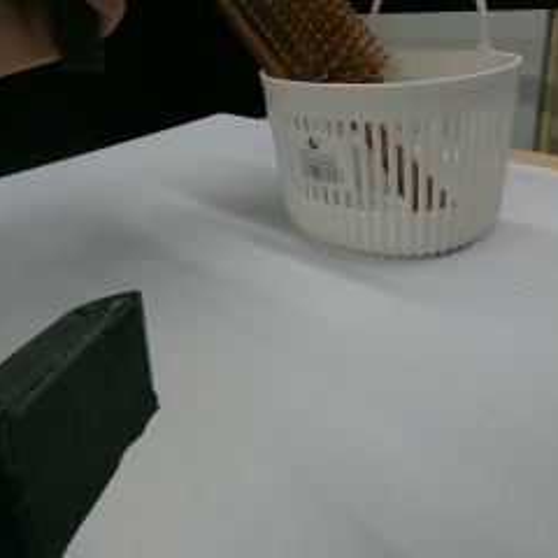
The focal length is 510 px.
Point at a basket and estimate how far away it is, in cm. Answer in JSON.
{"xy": [394, 145], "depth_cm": 26.4}
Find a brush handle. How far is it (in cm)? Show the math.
Pixel: (77, 26)
Endpoints: (56, 38), (98, 32)
Size in the image = √((98 - 56)² + (38 - 32)²) = 42 px
Real size ≈ 2.3 cm
Distance from the camera = focal length · real size / size in the image = 510 · 2.3 / 42 = 27.9 cm
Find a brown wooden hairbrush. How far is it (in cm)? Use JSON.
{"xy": [310, 43], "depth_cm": 31.6}
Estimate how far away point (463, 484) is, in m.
0.168
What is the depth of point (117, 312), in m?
0.079
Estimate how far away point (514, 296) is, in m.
0.260
